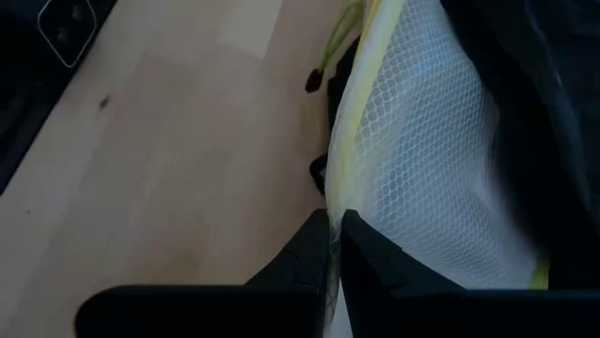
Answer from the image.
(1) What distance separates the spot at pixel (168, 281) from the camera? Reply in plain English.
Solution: Approximately 187 mm.
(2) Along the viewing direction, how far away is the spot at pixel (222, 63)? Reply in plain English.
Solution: 248 mm from the camera.
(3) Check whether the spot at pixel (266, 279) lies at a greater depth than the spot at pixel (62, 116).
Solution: nope
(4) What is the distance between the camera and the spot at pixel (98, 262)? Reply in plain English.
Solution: 176 mm or so.
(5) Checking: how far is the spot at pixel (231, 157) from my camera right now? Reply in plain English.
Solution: The camera is 226 mm from the spot at pixel (231, 157).
